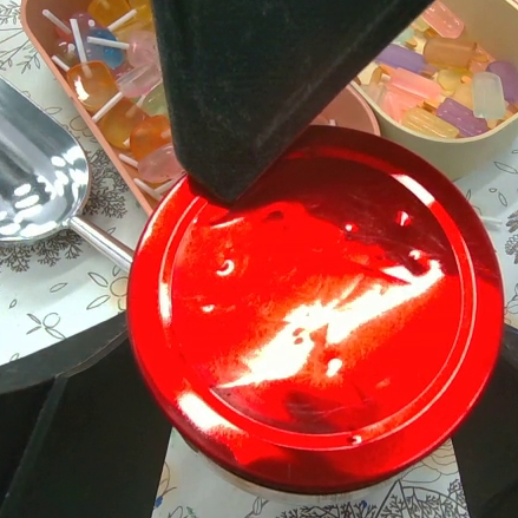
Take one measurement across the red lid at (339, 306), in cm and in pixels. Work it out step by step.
Real size ≈ 6.0 cm
Opposite edges: (150, 384), (491, 244)
Size in the image = sqrt((491 - 150)^2 + (384 - 244)^2) = 369 px
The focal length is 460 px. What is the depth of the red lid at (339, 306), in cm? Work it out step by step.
Distance from the camera = focal length * real size / size in the image = 460 * 6.0 / 369 = 7.5 cm
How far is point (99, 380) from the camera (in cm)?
8.4
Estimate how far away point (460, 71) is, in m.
0.252
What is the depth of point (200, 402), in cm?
6.8
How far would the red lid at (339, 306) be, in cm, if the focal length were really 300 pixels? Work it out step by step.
Distance from the camera = focal length * real size / size in the image = 300 * 6.0 / 369 = 4.9 cm
